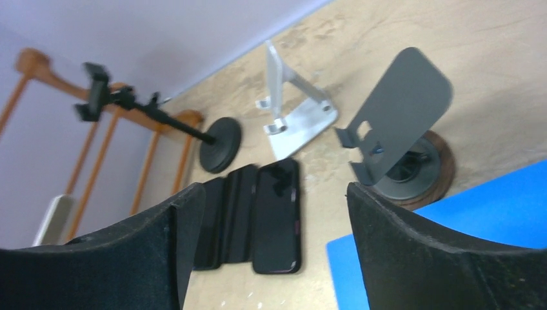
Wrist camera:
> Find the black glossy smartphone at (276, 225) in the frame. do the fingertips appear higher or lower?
higher
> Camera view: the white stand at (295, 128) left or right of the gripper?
right
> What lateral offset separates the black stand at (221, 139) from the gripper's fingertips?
left 10.2 cm
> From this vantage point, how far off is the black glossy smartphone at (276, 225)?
36.5 cm
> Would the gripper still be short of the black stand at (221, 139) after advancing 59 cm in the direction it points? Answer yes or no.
no
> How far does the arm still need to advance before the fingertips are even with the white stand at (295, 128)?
20.9 cm
